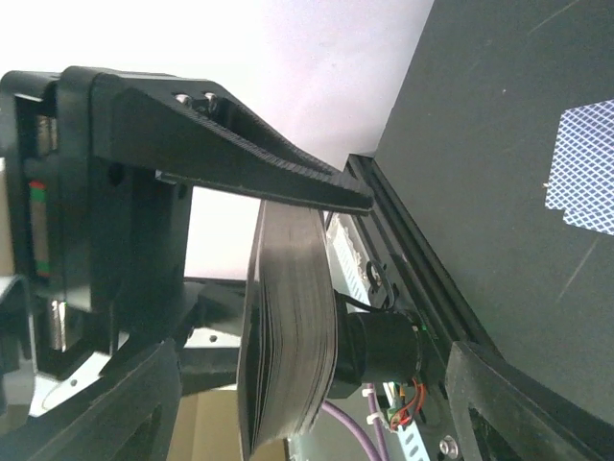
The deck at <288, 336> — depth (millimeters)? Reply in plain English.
Looking through the camera, the deck at <288, 336> is about 86 millimeters away.
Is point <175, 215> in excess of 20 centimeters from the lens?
No
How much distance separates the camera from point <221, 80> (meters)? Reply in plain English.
The range from the camera to point <221, 80> is 0.478 meters.
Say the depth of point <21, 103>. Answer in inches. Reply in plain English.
Point <21, 103> sits 3.8 inches from the camera.
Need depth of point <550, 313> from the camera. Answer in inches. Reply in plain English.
Point <550, 313> lies at roughly 9.0 inches from the camera.
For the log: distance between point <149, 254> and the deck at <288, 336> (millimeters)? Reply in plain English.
The 3D distance between point <149, 254> and the deck at <288, 336> comes to 74 millimeters.
